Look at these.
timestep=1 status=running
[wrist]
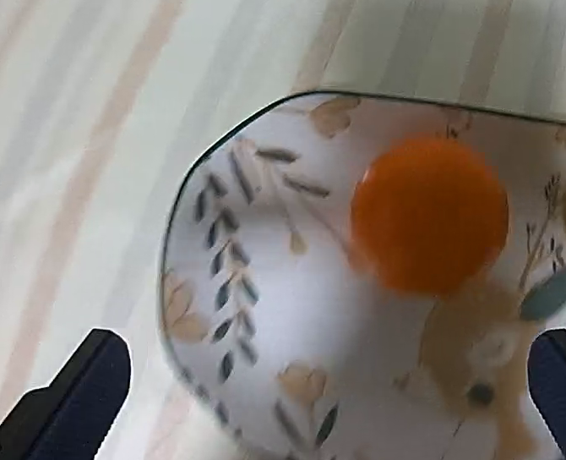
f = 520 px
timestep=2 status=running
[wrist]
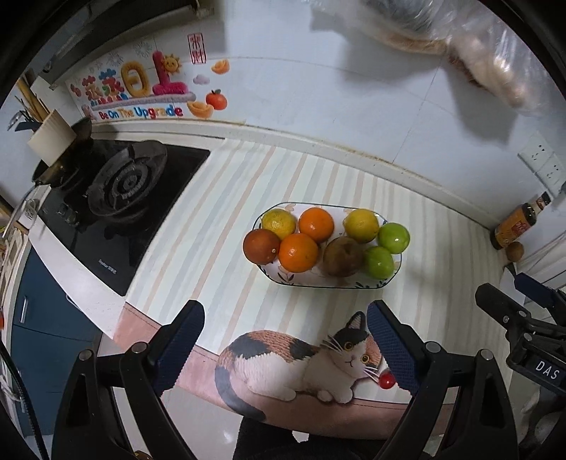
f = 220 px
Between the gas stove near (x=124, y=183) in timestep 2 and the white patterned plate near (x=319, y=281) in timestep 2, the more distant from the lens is the gas stove.
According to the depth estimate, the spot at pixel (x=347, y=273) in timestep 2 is 0.33m from the camera.
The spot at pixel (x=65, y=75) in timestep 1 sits 0.24m from the camera.
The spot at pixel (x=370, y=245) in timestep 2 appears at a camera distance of 0.37m.
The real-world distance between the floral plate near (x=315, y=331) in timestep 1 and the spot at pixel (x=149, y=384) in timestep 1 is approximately 0.08m.
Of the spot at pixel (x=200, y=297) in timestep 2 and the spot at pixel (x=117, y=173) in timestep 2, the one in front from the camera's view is the spot at pixel (x=200, y=297) in timestep 2.
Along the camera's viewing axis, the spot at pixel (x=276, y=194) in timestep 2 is 0.44m out.
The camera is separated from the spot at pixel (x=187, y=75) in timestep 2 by 0.37m.
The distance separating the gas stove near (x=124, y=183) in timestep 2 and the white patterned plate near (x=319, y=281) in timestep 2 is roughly 0.52m.
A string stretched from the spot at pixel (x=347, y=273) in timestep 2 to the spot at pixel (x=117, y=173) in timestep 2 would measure 0.61m.
